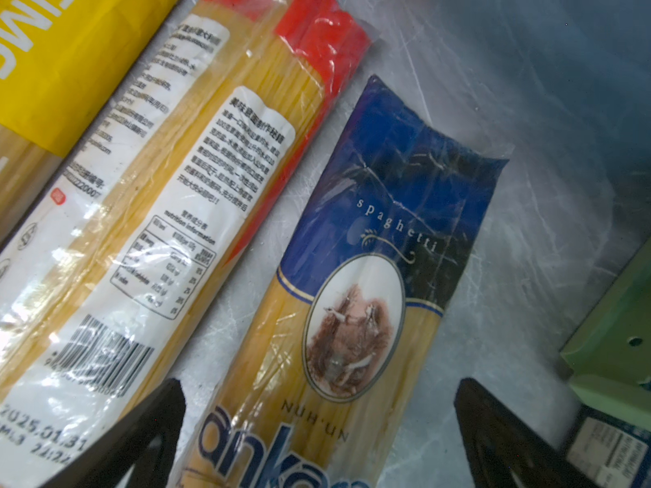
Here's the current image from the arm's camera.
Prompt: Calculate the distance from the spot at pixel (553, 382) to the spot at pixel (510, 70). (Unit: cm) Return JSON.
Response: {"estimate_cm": 17.0}

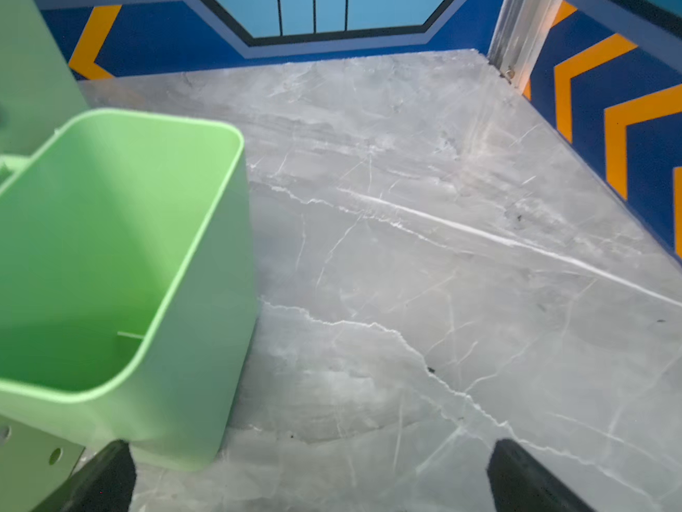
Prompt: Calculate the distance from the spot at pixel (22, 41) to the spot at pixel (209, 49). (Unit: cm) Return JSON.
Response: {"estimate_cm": 32.3}

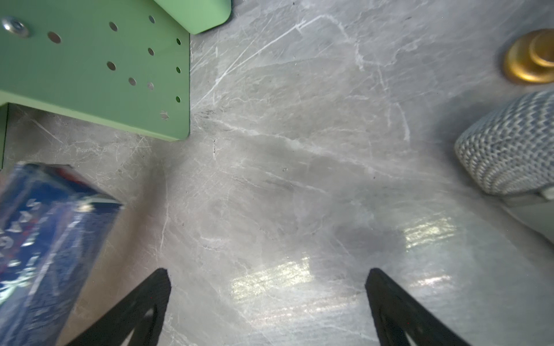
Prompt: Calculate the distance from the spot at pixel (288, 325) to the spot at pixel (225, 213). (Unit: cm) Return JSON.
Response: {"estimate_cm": 10.0}

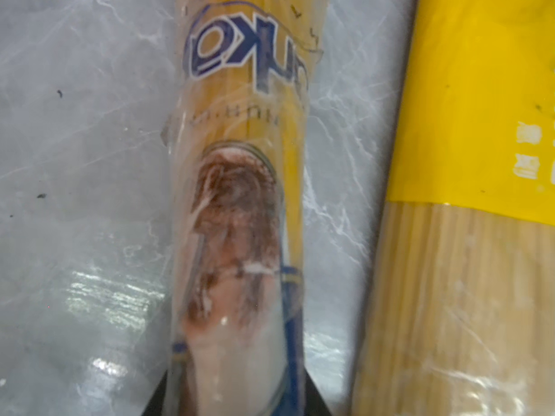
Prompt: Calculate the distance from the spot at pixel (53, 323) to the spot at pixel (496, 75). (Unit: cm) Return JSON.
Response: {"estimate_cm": 21.3}

